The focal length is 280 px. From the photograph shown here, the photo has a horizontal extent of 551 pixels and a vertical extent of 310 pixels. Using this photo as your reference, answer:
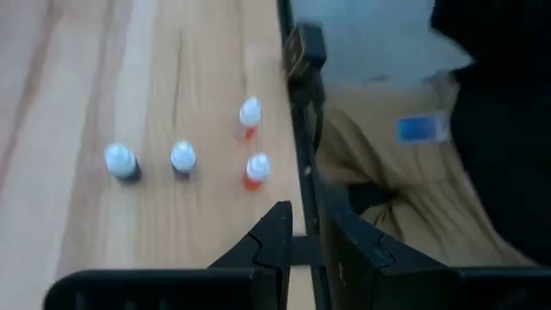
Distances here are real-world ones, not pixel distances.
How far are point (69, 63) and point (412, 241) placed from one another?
1.857ft

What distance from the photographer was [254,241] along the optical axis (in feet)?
0.231

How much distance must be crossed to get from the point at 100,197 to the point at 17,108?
99 millimetres

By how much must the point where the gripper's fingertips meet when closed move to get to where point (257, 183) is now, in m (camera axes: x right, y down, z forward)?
(-0.027, 0.002, 0.123)

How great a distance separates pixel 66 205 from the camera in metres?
0.202

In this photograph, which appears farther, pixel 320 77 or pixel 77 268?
pixel 320 77

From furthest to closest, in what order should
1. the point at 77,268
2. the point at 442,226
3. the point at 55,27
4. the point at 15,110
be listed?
the point at 442,226
the point at 55,27
the point at 15,110
the point at 77,268

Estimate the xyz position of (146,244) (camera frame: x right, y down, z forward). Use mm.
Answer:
(-98, 64, 207)

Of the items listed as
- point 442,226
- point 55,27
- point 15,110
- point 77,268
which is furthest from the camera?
point 442,226

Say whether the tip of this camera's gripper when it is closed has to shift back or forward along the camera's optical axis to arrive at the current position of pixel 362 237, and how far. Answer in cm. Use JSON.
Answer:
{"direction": "back", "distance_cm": 3.7}

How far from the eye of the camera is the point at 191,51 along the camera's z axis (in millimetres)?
282

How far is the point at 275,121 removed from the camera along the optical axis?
27.8cm

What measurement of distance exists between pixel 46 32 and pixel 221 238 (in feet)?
0.789

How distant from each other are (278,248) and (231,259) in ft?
0.039

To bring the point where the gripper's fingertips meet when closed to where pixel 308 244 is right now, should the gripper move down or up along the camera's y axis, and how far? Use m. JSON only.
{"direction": "down", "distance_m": 0.053}

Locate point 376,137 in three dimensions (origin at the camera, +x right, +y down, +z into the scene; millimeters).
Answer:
(216, -46, 609)

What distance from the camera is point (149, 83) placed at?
25.6cm

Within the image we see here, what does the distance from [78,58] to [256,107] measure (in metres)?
0.167

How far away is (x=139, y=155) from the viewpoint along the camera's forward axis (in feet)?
0.754

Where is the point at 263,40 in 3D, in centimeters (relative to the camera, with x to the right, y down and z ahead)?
(-1.6, -13.2, 31.4)

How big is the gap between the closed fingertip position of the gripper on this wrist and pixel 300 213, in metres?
0.144

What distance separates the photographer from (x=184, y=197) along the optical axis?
0.227 m

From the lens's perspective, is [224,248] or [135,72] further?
[135,72]

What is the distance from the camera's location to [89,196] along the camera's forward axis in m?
0.208

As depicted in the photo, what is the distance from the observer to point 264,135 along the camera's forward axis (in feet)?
0.882

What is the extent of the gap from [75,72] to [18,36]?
2.19 inches
